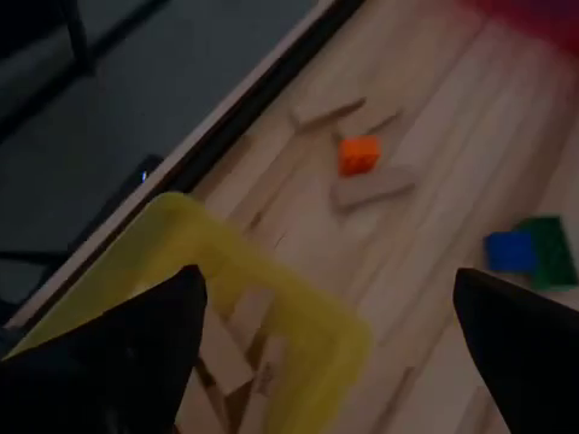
width of the pale wooden block at (x=252, y=308) = 2.3 centimetres
the orange brick grasp width = 3.6 centimetres
the pale wooden block at (x=252, y=308) length = 4.2 centimetres
est. distance the yellow tray at (x=174, y=236) to the pale wooden block at (x=252, y=308) = 9.0 centimetres
